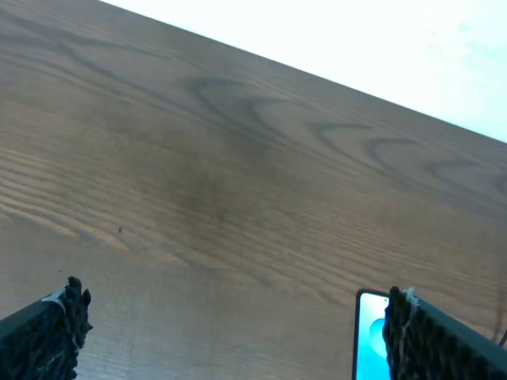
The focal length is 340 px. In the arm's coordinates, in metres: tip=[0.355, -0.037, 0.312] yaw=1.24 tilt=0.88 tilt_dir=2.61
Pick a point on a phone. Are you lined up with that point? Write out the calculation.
Phone: at (369, 349)
Spot straight below the gripper: (169, 330)
Gap right in the image ≈ 0.242 m
Gap up in the image ≈ -0.021 m
Image right, in the arm's axes = (cos(yaw), sin(yaw)) = (cos(1.24), sin(1.24)) = (0.325, 0.946)
Image up, in the arm's axes = (-sin(yaw), cos(yaw)) = (-0.946, 0.325)
Move = gap right · image right + gap up · image up = 0.242 · (0.325, 0.946) + (-0.021) · (-0.946, 0.325) = (0.099, 0.222) m
Target = tip + move = (0.355, -0.037) + (0.099, 0.222) = (0.454, 0.185) m
Length of the move = √(0.099² + 0.222²) = 0.243 m
Lined up (within 0.02 m)? 0.243 ≥ 0.02, so no
